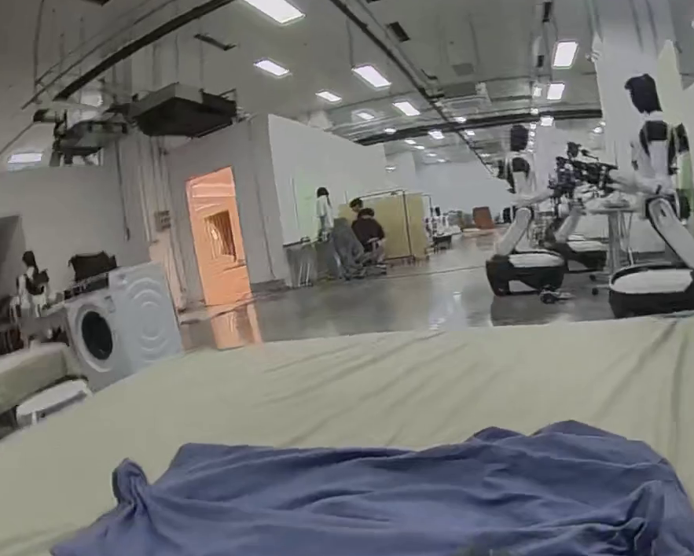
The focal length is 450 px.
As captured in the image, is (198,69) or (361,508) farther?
(198,69)

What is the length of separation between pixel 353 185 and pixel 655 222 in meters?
6.541

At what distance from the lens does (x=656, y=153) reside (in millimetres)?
2020

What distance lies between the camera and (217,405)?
873 mm

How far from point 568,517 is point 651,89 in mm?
2769

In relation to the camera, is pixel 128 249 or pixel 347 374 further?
pixel 128 249

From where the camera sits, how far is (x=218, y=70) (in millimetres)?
7876

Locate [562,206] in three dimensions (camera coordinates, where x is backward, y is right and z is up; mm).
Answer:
(-5107, 2601, 977)

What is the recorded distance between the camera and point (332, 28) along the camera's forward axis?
750.9 cm

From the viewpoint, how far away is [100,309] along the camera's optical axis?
278.8cm

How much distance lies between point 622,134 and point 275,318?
16.820 feet

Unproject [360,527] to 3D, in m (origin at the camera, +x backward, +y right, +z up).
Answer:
(-0.368, 0.003, -0.225)

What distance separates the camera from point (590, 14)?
5370mm

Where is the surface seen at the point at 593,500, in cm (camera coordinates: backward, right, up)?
(-32.6, 21.8, -20.1)

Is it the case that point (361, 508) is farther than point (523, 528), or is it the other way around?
point (361, 508)

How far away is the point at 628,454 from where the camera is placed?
36.6 cm

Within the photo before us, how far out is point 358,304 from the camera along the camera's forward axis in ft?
17.278

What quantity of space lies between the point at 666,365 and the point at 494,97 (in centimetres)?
832.3

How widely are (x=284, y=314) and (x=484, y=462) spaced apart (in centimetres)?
533.2

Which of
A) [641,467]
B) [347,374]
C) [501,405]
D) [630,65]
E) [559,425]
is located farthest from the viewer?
[630,65]

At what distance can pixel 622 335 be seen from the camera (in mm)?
833

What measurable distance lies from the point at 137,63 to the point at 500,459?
29.730 ft

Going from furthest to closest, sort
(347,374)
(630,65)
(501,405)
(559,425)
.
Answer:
1. (630,65)
2. (347,374)
3. (501,405)
4. (559,425)
